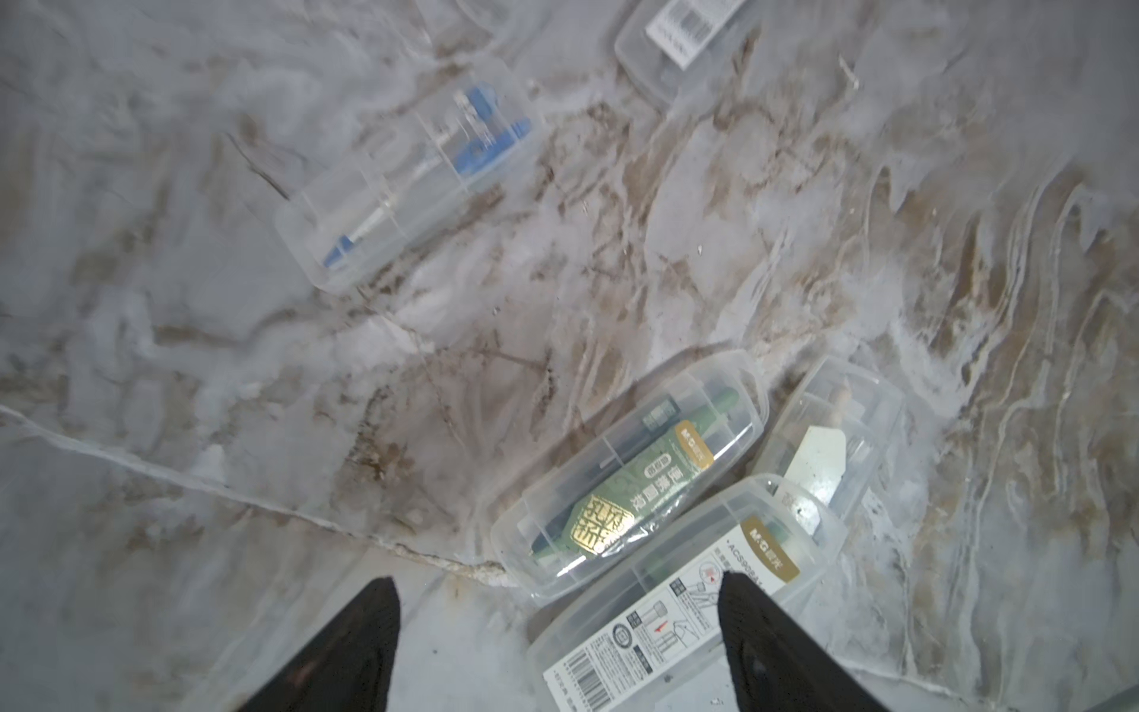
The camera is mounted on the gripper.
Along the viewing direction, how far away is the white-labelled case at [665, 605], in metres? 0.159 metres.
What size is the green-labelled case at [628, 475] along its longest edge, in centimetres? 14.1 centimetres.
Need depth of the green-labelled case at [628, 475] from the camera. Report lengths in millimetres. 173 millimetres.
